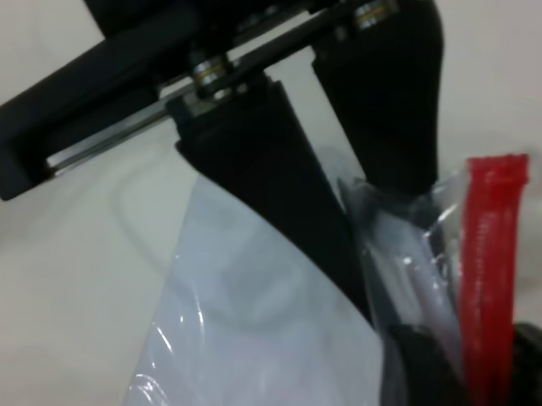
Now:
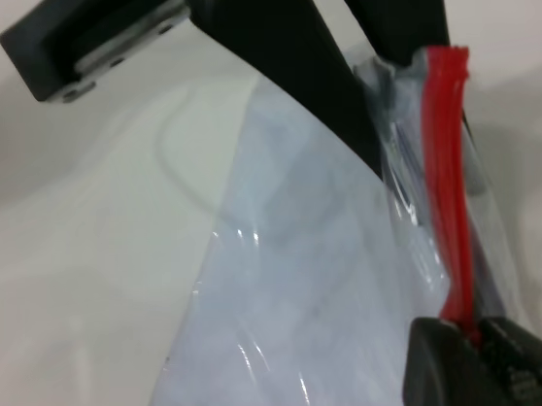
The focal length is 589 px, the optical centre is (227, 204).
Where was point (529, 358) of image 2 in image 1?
on the gripper
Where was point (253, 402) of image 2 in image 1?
out of view
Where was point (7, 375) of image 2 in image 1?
out of view
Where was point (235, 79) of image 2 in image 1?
hidden
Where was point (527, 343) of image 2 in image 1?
on the gripper
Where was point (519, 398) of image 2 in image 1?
on the gripper
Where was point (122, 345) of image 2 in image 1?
out of view
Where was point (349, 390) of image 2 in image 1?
out of view
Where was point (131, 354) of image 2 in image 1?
out of view
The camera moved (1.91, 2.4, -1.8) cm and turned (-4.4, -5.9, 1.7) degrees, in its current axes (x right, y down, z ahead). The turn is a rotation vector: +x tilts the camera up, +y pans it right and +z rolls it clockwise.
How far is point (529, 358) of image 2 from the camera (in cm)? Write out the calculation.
Same point in image 1: it moves with the camera, so can't triangulate
Estimated depth ≈ 10.6 cm
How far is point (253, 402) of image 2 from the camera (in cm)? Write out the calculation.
Same point in image 1: out of view, so can't triangulate
Estimated depth ≈ 27.3 cm
